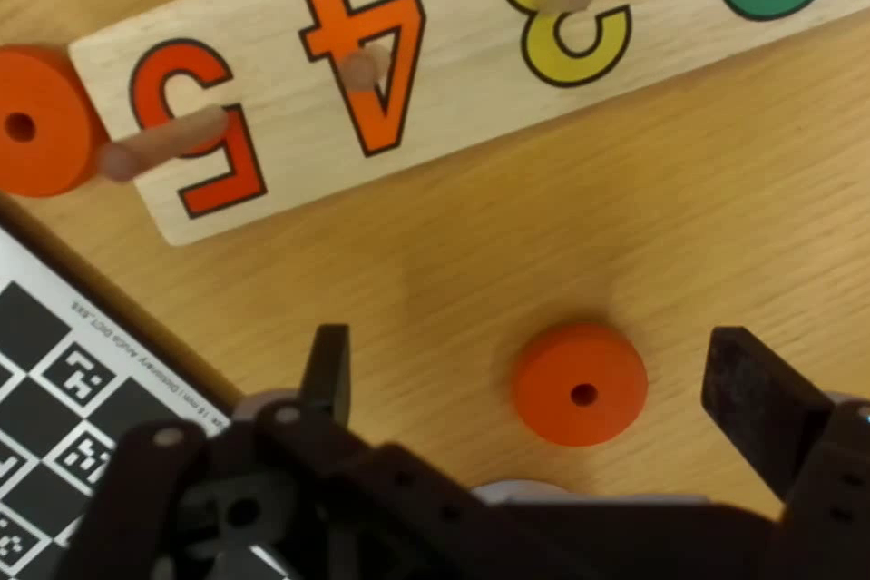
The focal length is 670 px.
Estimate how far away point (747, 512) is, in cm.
9.5
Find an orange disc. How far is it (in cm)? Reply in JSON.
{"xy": [580, 373], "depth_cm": 18.4}
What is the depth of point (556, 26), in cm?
15.0
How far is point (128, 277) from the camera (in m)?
0.184
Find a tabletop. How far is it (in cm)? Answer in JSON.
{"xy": [728, 198], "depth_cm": 17.6}
